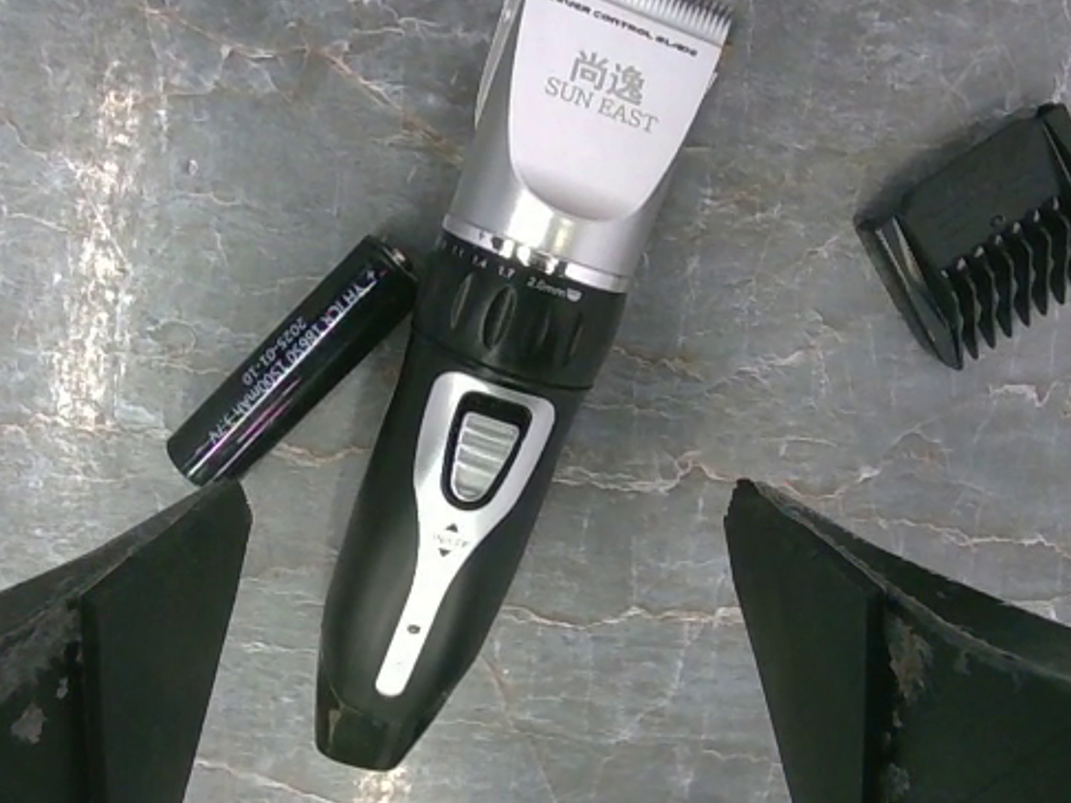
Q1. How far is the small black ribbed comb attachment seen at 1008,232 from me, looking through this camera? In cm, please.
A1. 19.3 cm

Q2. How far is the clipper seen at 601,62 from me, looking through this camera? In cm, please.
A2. 15.7 cm

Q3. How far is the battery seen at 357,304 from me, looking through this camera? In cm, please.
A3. 17.9 cm

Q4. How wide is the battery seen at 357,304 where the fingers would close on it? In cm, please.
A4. 1.8 cm

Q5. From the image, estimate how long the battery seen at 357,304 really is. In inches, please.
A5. 2.6 in

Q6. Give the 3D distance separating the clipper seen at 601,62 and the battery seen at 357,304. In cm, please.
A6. 6.8 cm

